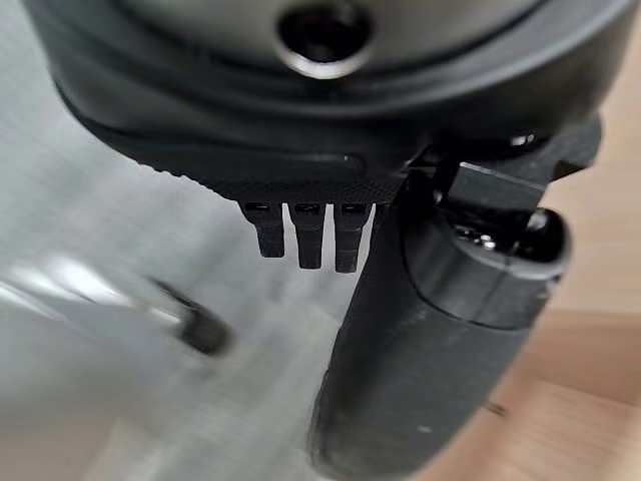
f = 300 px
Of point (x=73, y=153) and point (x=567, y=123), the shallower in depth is point (x=567, y=123).
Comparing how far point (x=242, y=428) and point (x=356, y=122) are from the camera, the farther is point (x=242, y=428).
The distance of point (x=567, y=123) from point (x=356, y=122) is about 3.6 centimeters.
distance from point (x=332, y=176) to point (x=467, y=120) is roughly 2.7 centimeters
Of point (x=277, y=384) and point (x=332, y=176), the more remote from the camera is point (x=277, y=384).
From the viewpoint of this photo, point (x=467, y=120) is 4.9 centimeters away.
